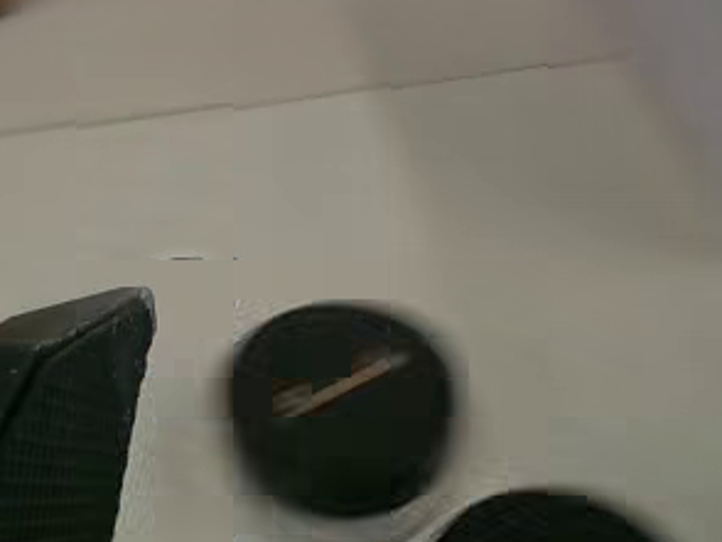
depth from camera for point (322, 74)
A rough figure will do. Use a full sentence.
Answer: Along the camera's viewing axis, point (322, 74) is 34 cm out.
I'm wondering how far point (399, 74) is from point (92, 410). A rough figure will do. Use a full sentence.
Answer: The straight-line distance between point (92, 410) and point (399, 74) is 27 cm.
Q: distance between point (89, 491) and point (394, 425)? A rough figure will do. Use a full sentence.
Answer: Point (89, 491) and point (394, 425) sit about 12 cm from each other.
How far is point (89, 491) from where the picture was taken? A rough figure will do. Use a full sentence.
Answer: From the lens, point (89, 491) is about 8 cm away.
How much distance separates the camera from point (394, 425)? A rough figure will do. Use a full sentence.
Answer: Measured from the camera, point (394, 425) is 20 cm away.
Point (92, 410) and point (399, 74): which is further from the camera? Use a full sentence.
Answer: Comparing point (399, 74) and point (92, 410), the more distant object is point (399, 74).
Kindly provide the distance between point (322, 74) and point (612, 131). A rough figure will do. Use a full sentence.
Answer: The distance of point (322, 74) from point (612, 131) is about 10 cm.
